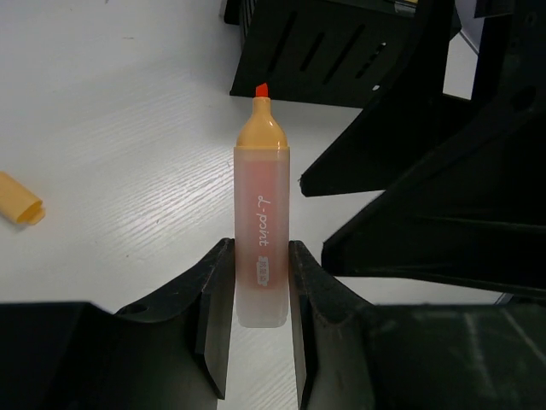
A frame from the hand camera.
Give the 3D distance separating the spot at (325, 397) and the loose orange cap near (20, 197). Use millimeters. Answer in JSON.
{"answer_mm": 272}
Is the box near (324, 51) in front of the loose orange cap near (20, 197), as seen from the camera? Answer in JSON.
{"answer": false}
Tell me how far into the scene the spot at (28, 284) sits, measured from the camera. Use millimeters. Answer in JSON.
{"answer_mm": 243}
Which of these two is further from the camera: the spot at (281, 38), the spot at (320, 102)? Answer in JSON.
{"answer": "spot at (320, 102)"}
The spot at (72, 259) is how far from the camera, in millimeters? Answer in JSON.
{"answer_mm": 257}
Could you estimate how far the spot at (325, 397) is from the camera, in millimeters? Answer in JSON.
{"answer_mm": 64}
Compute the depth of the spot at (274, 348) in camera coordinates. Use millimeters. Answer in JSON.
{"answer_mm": 284}
